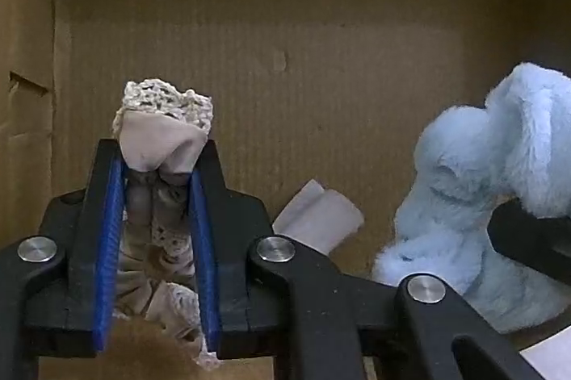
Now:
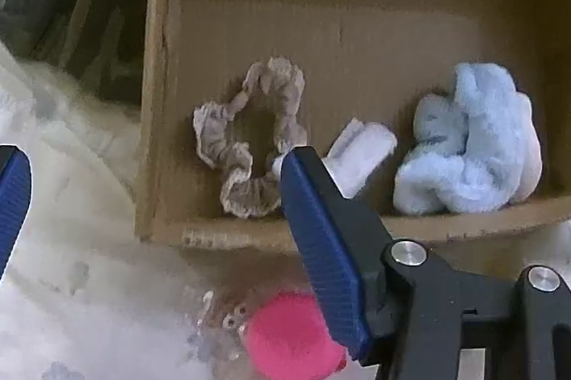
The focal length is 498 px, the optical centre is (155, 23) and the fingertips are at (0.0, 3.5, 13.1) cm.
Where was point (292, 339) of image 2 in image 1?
out of view
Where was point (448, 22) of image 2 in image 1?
[425, 38]
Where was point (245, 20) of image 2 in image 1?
[157, 48]
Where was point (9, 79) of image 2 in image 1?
out of view
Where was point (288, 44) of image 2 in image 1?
[216, 79]
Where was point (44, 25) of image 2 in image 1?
out of view
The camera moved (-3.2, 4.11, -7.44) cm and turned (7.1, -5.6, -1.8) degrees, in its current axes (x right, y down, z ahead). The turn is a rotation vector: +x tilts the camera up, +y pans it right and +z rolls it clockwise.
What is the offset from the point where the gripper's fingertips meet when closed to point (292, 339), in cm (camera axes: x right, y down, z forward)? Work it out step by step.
Same point in image 1: out of view, so can't triangulate
Estimated depth ≈ 17.7 cm
Right of the camera ≈ 5.9 cm
Down from the camera ≈ 13.6 cm
From the fingertips = (right, down, depth) - fingertips = (5.9, 13.6, 17.7) - (0.0, 3.5, 13.1) = (5.9, 10.1, 4.6) cm
Between the fingers? no
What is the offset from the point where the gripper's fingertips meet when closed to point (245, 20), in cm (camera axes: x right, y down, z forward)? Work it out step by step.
Same point in image 1: (157, 48)
Lens distortion: small
With the camera's turn undone = (157, 48) rotated by (-7.1, 5.6, 1.8) degrees = (204, 112)
Disparity in y = 112 - 20 = 92 px
Pixels from centre = 112 - 23 = 89 px
Depth = (focal length * move down - pixels from centre * move ahead) / disparity = (498 * 4.11 - 89 * (-7.44)) / 92 = (2046.78 - (-662.16)) / 92 = 2708.94 / 92 = 29.4 cm
Right of the camera = (x - centre x) * depth / focal length = (245 - 155) * 29.4 / 498 = 5.3 cm
Down from the camera = (y - centre y) * depth / focal length = (20 - 23) * 29.4 / 498 = -0.2 cm
From the fingertips = (right, down, depth) - fingertips = (5.3, -0.2, 29.4) - (0.0, 3.5, 13.1) = (5.3, -3.7, 16.3) cm
Between the fingers? no
